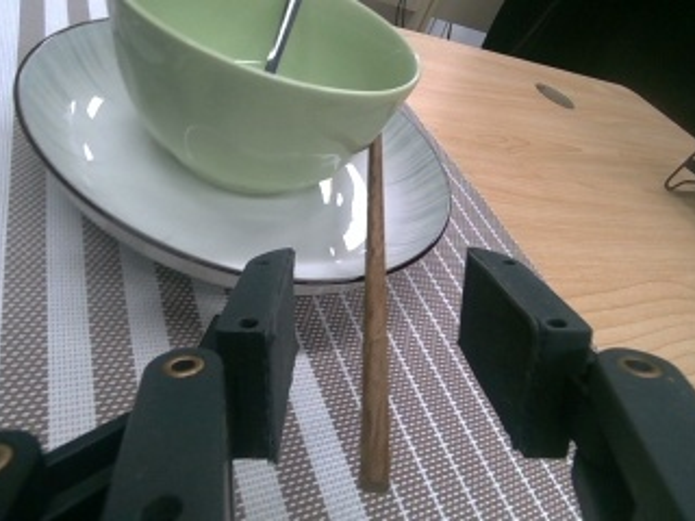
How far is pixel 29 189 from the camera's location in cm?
16.8

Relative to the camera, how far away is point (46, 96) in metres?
0.171

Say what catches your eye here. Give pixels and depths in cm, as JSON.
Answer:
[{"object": "chopstick", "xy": [374, 326], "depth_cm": 13.5}, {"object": "green bowl", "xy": [250, 98], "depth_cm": 14.2}, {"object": "spoon", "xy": [283, 37], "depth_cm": 21.3}, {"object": "white plate", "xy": [140, 205], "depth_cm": 17.3}]

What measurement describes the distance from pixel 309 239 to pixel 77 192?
0.298 feet

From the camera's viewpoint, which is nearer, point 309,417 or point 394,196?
point 309,417

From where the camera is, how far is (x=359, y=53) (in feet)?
0.734

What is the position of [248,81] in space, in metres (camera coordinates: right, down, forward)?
(-0.029, -0.053, 0.137)

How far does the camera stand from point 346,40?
226mm

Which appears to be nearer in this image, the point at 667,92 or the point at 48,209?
the point at 48,209

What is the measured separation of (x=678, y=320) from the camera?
0.937 ft

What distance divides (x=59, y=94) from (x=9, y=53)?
0.070 meters

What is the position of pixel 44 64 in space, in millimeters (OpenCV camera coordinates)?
(-116, -75, 175)

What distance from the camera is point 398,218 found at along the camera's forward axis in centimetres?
22.2

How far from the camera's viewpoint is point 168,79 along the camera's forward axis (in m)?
0.145

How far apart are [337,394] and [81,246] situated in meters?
0.103

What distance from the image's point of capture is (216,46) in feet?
0.714

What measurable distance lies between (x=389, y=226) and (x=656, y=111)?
0.612 metres
